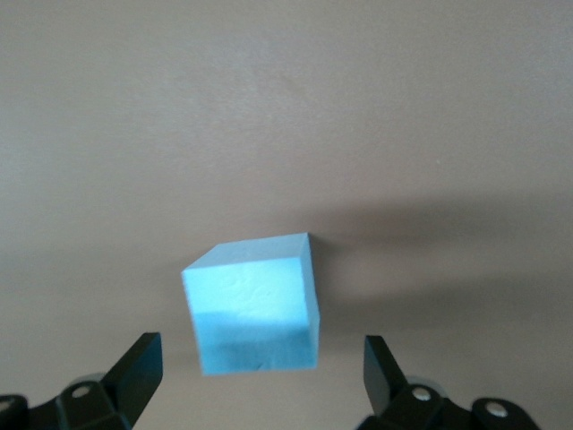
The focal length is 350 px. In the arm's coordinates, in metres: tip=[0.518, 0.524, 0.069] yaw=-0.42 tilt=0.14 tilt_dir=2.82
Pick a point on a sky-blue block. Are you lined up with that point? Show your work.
Sky-blue block: at (249, 290)
Spot straight below the gripper: (268, 335)
Offset right in the picture ~ -0.009 m
Offset up in the picture ~ 0.023 m
Picture right, in the arm's axes = (cos(yaw), sin(yaw)) = (cos(-0.42), sin(-0.42)) = (0.913, -0.408)
Picture up, in the arm's axes = (-sin(yaw), cos(yaw)) = (0.408, 0.913)
Move = offset right * picture right + offset up * picture up = -0.009 * (0.913, -0.408) + 0.023 * (0.408, 0.913) = (0.001, 0.025) m
New position = tip + move = (0.518, 0.524) + (0.001, 0.025) = (0.519, 0.549) m
Distance to move = sqrt(0.001**2 + 0.025**2) = 0.025 m
Lined up (within 0.02 m)? 0.025 >= 0.02, so no
